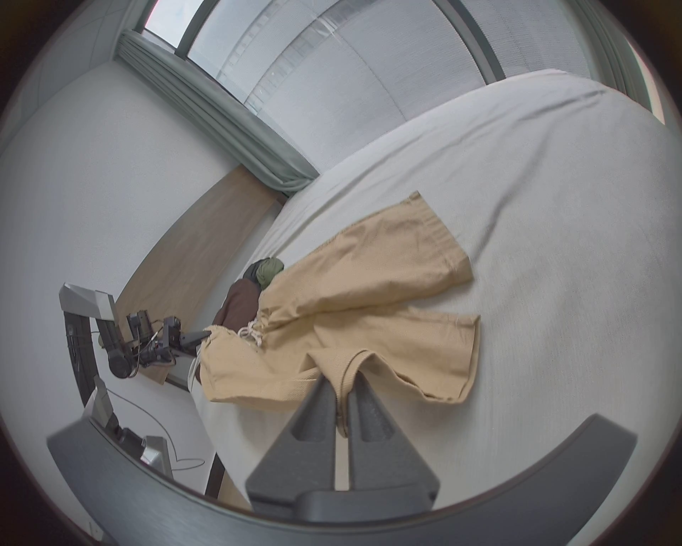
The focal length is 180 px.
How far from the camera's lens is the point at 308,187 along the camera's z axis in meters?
1.180

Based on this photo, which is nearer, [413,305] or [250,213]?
[413,305]

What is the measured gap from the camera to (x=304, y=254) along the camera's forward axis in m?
0.525

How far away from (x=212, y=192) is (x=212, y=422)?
3.977ft

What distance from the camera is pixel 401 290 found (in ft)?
0.688

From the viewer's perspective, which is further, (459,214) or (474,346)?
(459,214)

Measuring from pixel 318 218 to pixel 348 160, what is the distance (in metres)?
0.570

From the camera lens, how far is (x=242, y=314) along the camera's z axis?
0.504 meters

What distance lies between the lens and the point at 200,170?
0.964m

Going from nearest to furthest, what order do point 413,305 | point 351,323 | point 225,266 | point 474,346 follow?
point 474,346
point 413,305
point 351,323
point 225,266

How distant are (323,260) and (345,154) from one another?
43.34 inches

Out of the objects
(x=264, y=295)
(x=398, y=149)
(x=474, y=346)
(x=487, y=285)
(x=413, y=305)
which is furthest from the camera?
(x=398, y=149)

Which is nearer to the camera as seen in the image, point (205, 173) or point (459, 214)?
point (459, 214)

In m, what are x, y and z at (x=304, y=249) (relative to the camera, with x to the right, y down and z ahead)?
(-0.110, -0.074, 0.549)

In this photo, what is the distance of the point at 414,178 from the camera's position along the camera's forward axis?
0.376m

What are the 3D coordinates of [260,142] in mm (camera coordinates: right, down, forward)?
(-548, -890, 1033)

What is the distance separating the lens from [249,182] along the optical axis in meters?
1.189

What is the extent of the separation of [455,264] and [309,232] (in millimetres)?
497

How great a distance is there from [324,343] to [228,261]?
3.207 feet

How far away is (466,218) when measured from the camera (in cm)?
22.4

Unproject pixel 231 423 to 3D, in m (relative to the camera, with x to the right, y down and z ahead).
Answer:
(-0.235, 0.322, 0.292)

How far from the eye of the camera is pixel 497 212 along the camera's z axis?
193 millimetres

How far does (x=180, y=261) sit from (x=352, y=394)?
112.0cm
